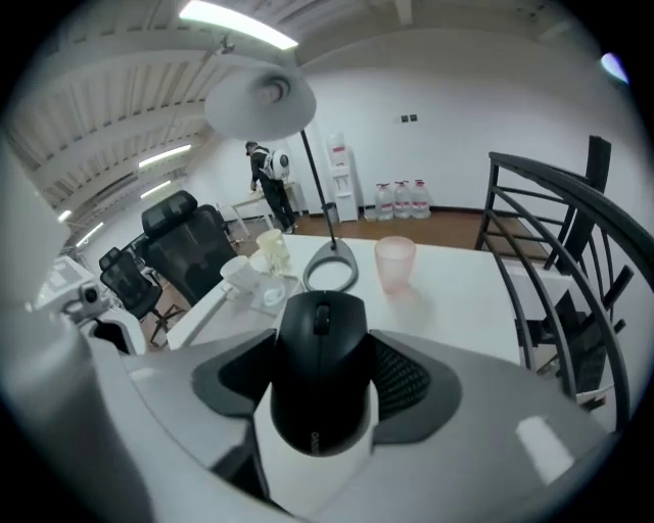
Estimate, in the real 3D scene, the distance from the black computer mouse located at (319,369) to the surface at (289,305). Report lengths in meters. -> about 0.049 meters
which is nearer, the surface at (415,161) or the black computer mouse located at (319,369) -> the black computer mouse located at (319,369)
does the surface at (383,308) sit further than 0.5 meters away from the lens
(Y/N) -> N
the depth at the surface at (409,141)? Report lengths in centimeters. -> about 168.3 centimeters
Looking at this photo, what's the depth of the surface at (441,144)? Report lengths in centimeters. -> about 151.5 centimeters
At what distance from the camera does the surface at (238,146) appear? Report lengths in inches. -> about 104.8 inches
